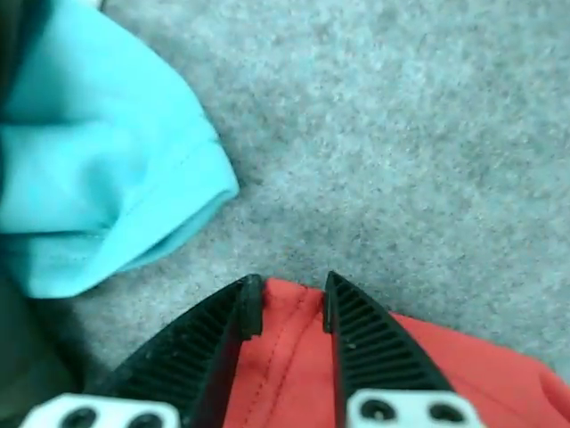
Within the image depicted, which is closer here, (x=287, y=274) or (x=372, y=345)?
(x=372, y=345)

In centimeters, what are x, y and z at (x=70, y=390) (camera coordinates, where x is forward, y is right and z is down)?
(12.1, -6.1, 5.3)

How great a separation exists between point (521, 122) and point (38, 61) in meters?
0.129

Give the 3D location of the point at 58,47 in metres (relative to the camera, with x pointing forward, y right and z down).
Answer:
(0.099, -0.053, -0.039)

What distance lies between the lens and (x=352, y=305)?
10.8cm

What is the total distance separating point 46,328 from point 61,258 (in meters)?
0.030

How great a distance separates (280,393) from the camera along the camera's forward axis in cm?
12.7

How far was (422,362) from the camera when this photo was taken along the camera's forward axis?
8.8cm

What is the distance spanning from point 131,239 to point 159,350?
0.086ft

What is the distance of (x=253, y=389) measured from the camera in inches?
4.97

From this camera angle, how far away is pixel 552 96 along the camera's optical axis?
0.113m

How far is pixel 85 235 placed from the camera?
0.367 feet

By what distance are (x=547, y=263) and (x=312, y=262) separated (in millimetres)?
74

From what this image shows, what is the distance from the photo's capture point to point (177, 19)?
10.3cm

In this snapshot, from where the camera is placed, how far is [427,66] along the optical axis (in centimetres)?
10.9

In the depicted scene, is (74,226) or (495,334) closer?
(74,226)
